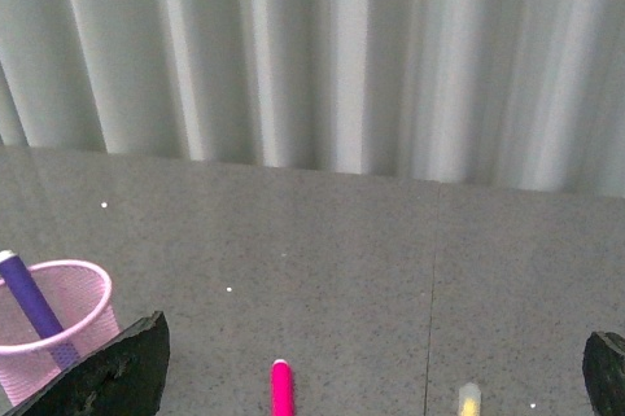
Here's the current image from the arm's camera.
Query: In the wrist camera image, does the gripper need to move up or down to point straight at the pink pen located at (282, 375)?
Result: It's down.
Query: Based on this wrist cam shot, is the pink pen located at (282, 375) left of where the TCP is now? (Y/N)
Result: Y
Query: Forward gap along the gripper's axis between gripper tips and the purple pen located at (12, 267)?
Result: About 18.0 centimeters, forward only.
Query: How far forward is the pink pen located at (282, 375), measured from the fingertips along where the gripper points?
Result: Roughly 19.7 centimeters.
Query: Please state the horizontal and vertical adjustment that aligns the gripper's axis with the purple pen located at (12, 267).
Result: To line the gripper up with the purple pen located at (12, 267) in its own frame, it should move 20.5 centimeters to the left and 10.8 centimeters down.
